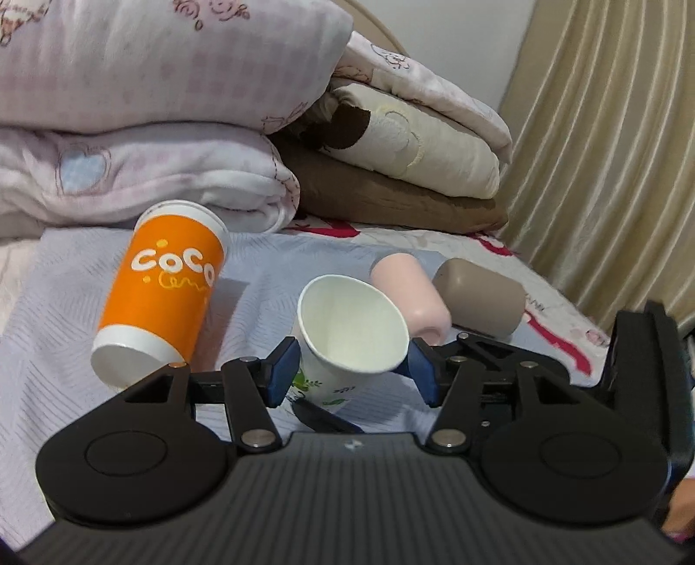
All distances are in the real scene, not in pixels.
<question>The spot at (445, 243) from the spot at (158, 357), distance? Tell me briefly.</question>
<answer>Just about 24.7 in.</answer>
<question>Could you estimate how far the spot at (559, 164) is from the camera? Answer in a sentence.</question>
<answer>The spot at (559, 164) sits about 39.5 in away.</answer>
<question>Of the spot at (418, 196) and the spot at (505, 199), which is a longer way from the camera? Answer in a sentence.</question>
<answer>The spot at (505, 199) is further.</answer>
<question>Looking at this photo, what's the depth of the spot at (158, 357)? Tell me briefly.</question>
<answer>5.5 in or so.</answer>
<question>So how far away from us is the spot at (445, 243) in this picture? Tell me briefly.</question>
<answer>Around 26.8 in.</answer>
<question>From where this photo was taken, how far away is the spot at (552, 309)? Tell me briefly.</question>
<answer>Approximately 25.1 in.</answer>
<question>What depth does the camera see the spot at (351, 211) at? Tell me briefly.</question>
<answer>Maybe 22.6 in.</answer>
